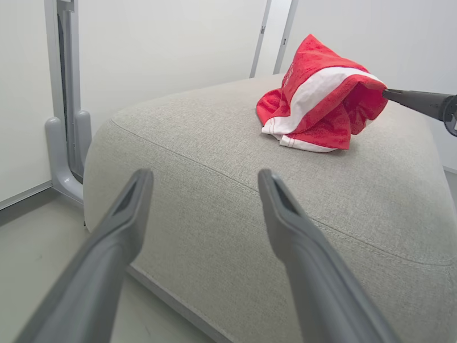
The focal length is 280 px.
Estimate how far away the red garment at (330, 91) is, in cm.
34.9
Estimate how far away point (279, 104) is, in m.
0.412
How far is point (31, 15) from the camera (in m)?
0.508
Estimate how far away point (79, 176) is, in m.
0.756
